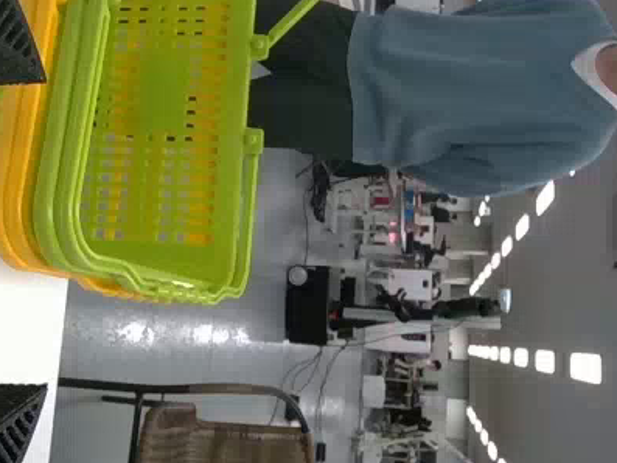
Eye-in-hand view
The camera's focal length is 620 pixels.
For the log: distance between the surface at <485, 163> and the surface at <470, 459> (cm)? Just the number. 789
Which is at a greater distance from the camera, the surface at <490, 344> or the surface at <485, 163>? surface at <490, 344>
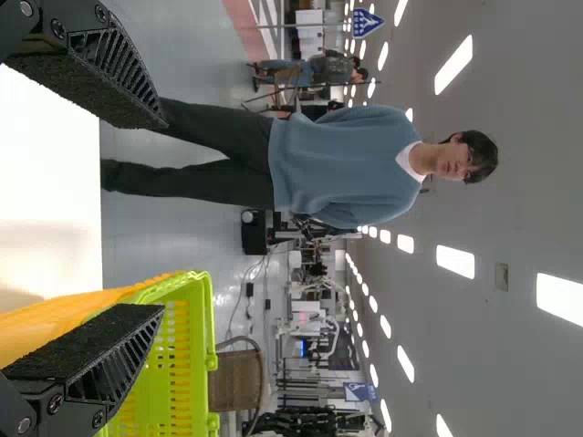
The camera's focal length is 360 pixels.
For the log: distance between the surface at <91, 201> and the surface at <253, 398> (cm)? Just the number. 167
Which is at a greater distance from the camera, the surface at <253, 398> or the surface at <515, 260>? surface at <515, 260>
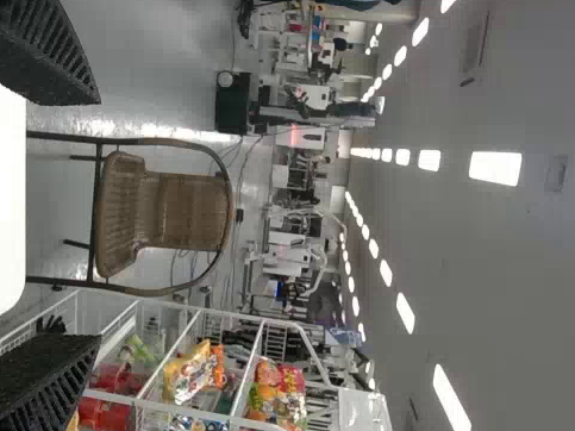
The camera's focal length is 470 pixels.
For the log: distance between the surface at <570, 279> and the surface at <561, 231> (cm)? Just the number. 35
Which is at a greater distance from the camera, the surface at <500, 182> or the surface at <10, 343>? surface at <500, 182>
